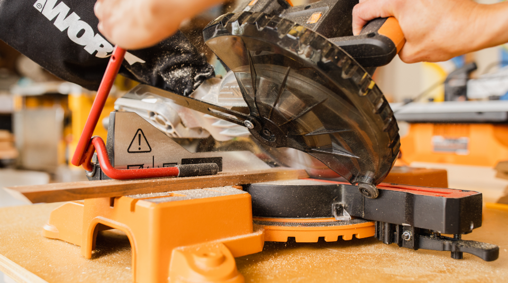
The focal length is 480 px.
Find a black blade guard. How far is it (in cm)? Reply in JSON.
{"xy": [308, 94], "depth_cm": 52.2}
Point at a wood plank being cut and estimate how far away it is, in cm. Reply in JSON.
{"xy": [144, 184], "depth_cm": 53.5}
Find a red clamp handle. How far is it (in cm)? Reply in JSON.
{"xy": [98, 106], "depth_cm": 54.0}
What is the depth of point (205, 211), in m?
0.51
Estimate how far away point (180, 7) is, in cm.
38.6
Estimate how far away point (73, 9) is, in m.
0.67
